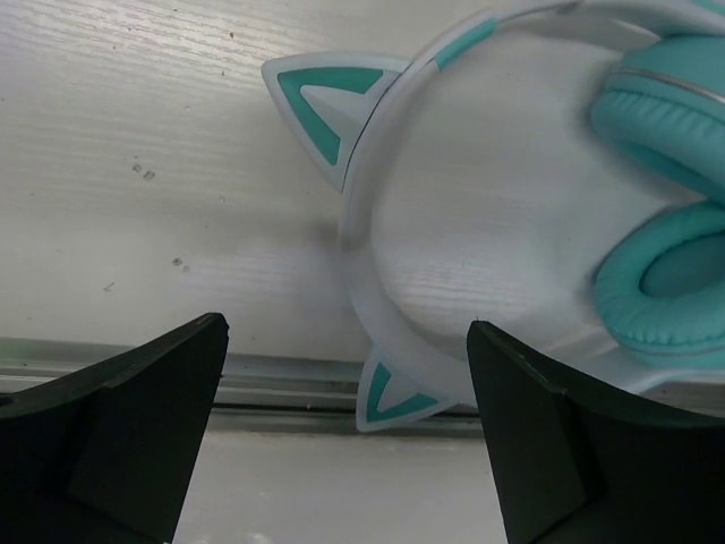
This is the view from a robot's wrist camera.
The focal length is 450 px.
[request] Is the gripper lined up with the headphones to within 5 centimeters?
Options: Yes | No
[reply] No
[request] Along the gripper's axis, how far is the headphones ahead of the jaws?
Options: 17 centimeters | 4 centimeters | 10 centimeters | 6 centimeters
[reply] 6 centimeters
